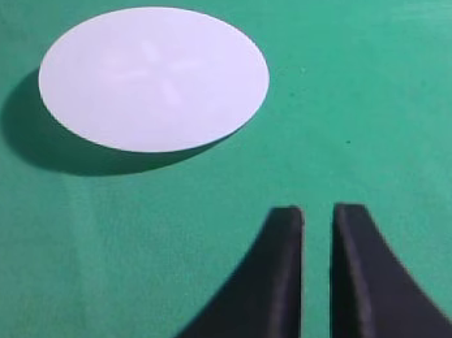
finger-to-flat white round plate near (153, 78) gap (millimetres)	238
